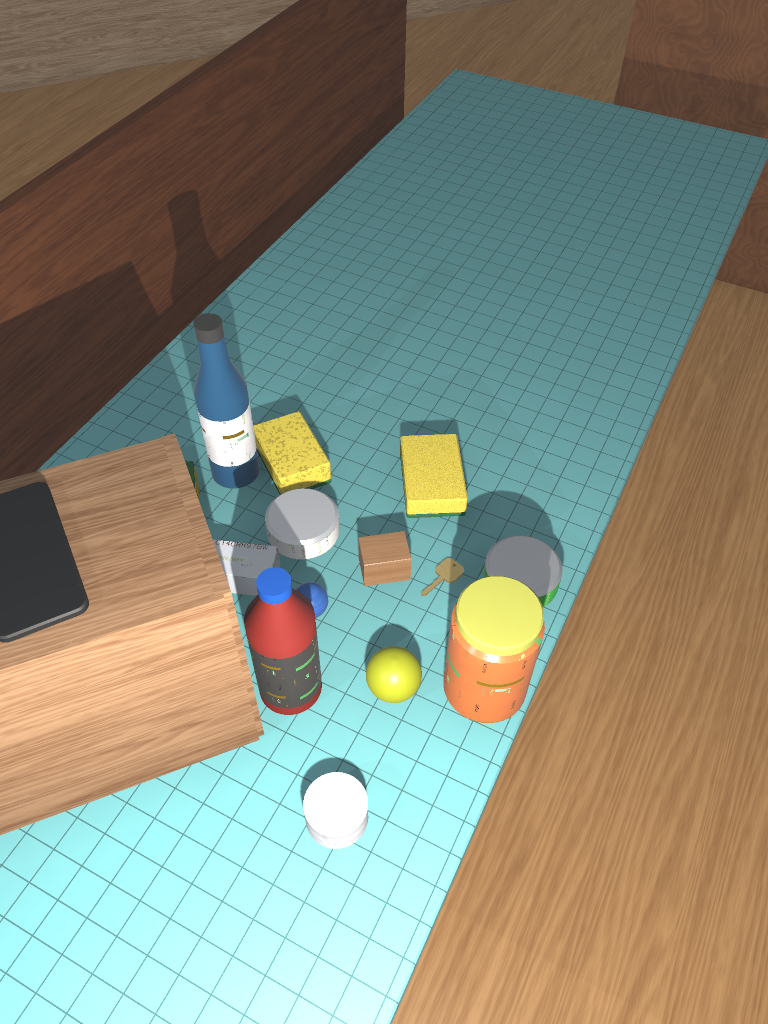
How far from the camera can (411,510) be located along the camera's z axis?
100.6cm

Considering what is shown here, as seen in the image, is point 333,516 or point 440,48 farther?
point 440,48

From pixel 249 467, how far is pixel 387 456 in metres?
0.177

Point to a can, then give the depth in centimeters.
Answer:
(302, 523), 96.7 centimeters

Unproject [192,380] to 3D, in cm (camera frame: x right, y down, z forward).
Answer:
(-26.5, -18.2, 117.1)

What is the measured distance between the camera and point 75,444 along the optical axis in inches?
42.99

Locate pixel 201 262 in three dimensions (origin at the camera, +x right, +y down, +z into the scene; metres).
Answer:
(-0.309, -0.423, 1.436)

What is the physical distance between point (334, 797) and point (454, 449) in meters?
0.458

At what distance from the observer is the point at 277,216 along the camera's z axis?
160.5 cm

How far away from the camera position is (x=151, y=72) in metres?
3.406

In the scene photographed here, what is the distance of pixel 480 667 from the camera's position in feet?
2.511

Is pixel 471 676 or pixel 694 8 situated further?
pixel 694 8

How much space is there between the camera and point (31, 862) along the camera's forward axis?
76.2 cm

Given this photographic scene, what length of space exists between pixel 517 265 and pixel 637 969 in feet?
3.757

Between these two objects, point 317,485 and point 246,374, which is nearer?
point 317,485

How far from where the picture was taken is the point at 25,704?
2.114 feet

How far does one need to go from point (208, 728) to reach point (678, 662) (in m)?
1.210

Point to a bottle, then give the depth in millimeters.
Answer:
[223,408], 943 millimeters

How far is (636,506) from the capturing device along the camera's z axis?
1979mm
